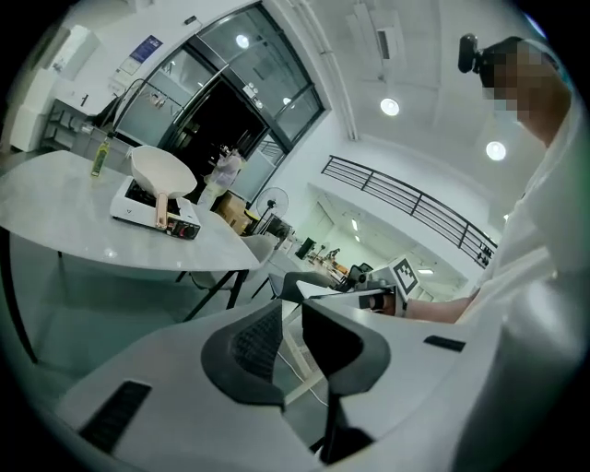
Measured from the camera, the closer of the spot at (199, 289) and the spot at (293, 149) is the spot at (199, 289).
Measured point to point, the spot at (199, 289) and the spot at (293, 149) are 3.76 meters apart.
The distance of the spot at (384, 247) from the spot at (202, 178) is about 5.62 meters.
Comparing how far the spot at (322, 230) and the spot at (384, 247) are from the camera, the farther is the spot at (322, 230).
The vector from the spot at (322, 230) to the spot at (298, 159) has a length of 2.76 meters.
